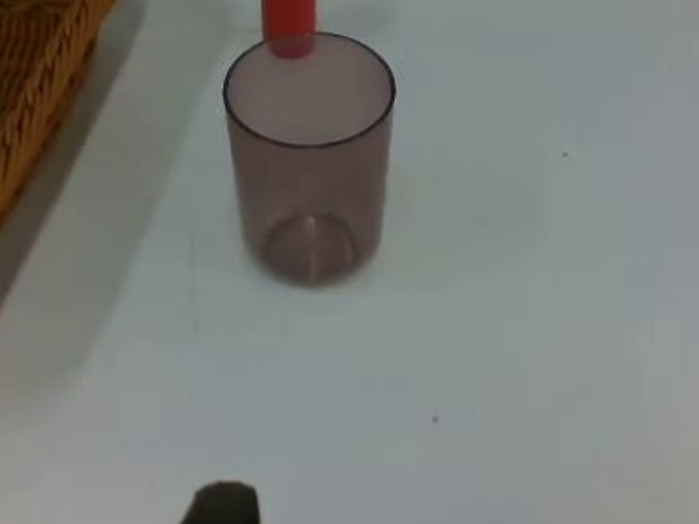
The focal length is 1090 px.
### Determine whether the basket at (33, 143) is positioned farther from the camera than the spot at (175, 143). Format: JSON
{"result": false}

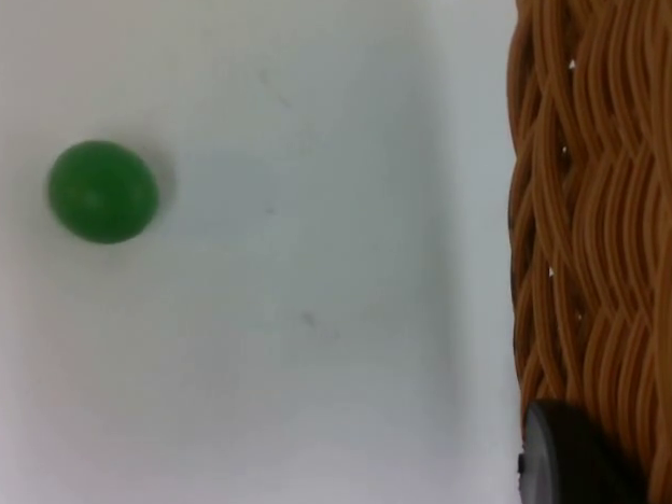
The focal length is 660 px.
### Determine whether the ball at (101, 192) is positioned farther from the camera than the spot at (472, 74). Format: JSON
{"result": false}

